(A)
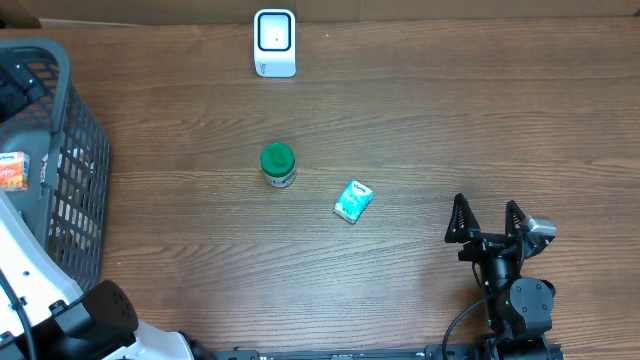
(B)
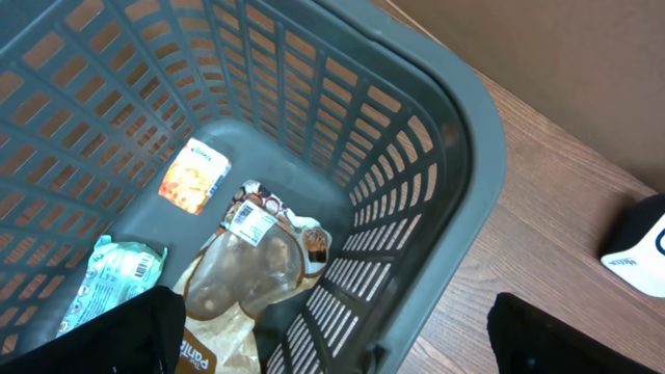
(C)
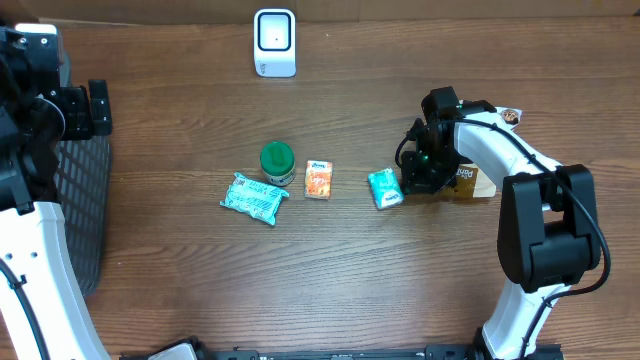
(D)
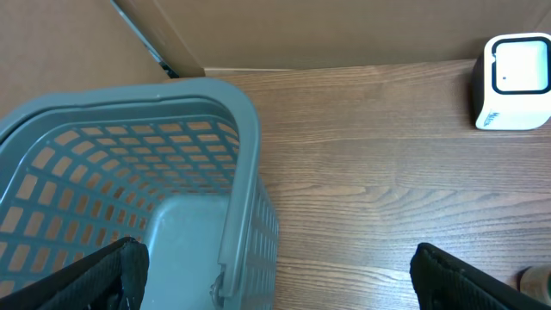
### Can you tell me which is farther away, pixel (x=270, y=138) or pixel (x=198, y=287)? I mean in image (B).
Pixel (x=270, y=138)

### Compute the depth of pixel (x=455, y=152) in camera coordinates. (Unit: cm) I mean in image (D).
Approx. 44.6 cm

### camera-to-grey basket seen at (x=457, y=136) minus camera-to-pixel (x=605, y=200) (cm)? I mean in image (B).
Approx. -29.9 cm

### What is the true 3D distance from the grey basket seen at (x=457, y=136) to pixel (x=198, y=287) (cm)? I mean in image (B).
Approx. 31.2 cm

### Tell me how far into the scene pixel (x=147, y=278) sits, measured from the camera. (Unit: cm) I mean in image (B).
Approx. 36.4 cm

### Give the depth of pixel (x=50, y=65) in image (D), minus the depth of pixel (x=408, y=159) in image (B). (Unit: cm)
20.9 cm

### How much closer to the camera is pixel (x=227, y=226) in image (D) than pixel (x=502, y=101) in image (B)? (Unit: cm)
32.6 cm

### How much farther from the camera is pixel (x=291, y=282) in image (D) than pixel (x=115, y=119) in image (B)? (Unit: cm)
12.5 cm

